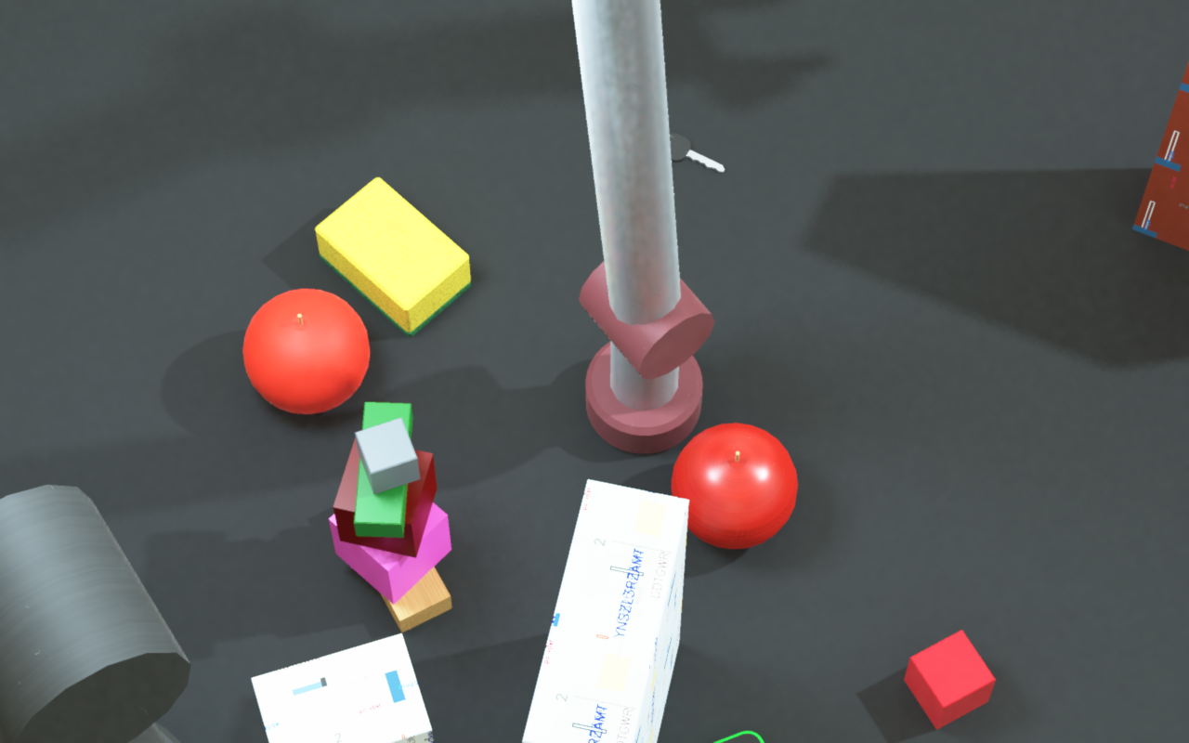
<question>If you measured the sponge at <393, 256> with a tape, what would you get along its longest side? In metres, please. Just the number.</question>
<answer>0.10</answer>
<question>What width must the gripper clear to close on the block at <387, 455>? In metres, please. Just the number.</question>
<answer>0.03</answer>
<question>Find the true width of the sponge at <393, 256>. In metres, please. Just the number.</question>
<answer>0.07</answer>
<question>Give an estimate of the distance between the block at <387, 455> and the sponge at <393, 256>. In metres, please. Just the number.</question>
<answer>0.25</answer>
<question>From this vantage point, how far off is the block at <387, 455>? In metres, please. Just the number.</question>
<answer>1.61</answer>
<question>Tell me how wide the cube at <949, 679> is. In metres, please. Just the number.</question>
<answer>0.05</answer>
